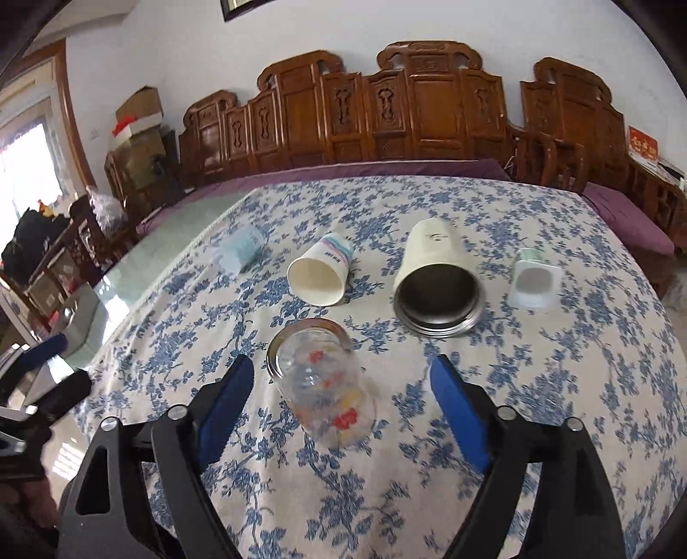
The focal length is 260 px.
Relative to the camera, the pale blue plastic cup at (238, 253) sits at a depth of 40.4 centimetres.
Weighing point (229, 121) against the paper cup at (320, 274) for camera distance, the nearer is the paper cup at (320, 274).
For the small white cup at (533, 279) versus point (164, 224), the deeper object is point (164, 224).
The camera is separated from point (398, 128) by 110.5 centimetres.
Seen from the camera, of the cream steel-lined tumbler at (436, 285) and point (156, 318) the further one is point (156, 318).
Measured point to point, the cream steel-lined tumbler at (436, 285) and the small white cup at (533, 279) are 12.1 centimetres apart.
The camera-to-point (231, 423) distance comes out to 8.6 centimetres.
